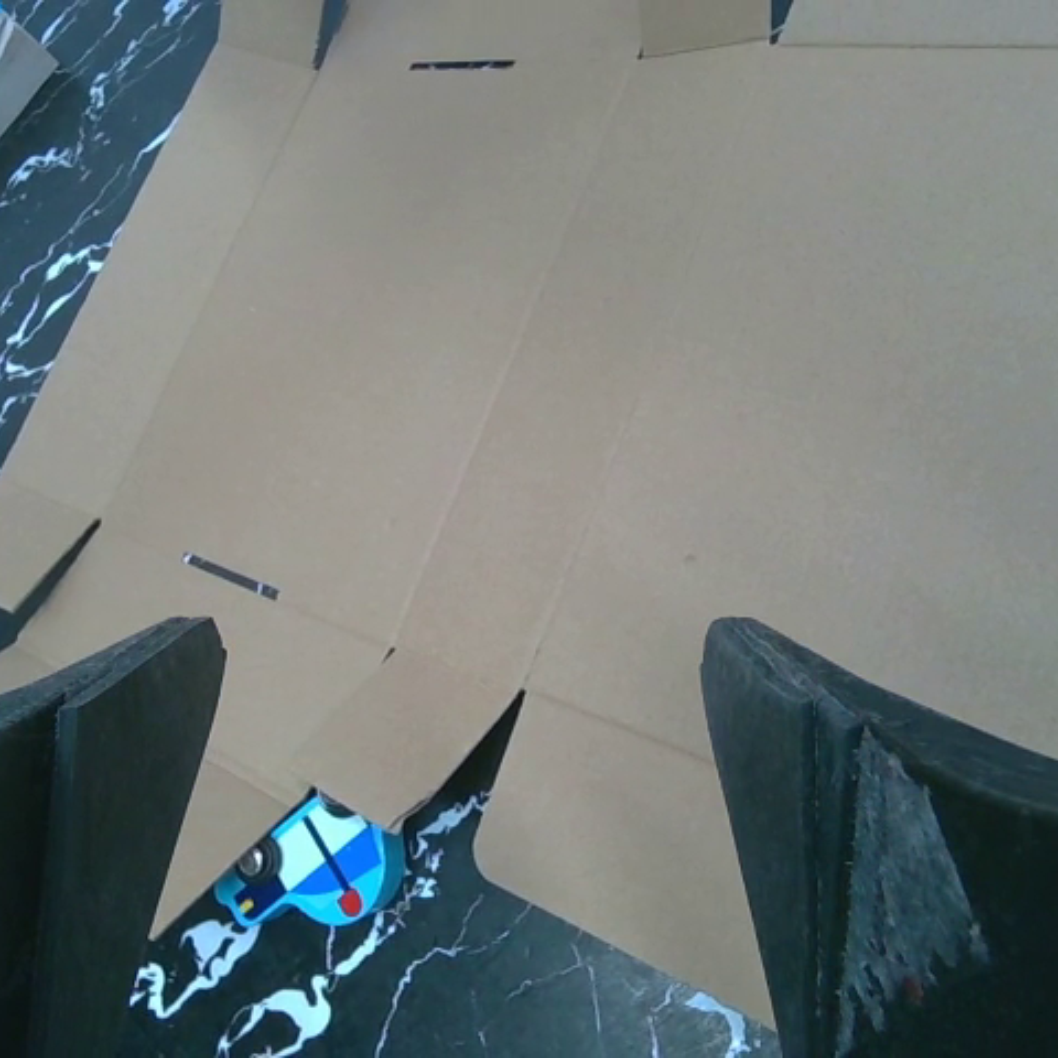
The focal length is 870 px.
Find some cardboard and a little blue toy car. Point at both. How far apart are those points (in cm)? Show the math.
Cardboard: at (547, 364), depth ≈ 32.6 cm
Little blue toy car: at (331, 865), depth ≈ 28.3 cm
Offset in the image plane ≈ 18.7 cm
Depth offset = 32.6 - 28.3 = 4.3 cm
Total distance = √(offset in the image plane² + depth offset²) = √(18.7² + 4.3²) = 19.2 cm
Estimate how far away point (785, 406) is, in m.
0.28
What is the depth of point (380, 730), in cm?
29.9
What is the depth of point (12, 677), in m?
0.39
